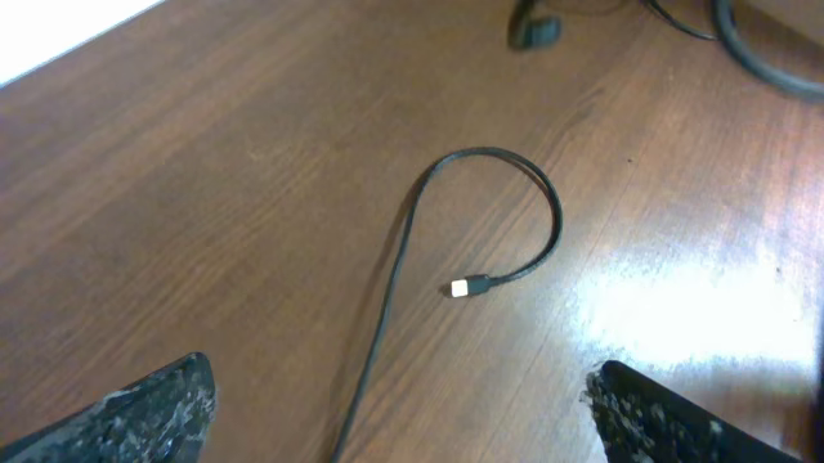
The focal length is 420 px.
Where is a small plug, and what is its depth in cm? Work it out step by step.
Position in the image: (468, 287)
Edge pixels: (451, 289), (491, 282)
Apparent size = sqrt((491 - 451)^2 + (289 - 282)^2) = 41 px
True size: about 3.4 cm
Distance = focal length * true size / apparent size = 420 * 3.4 / 41 = 34.8 cm
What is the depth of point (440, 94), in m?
0.439
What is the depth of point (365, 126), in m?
0.402
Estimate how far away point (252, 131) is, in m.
0.376
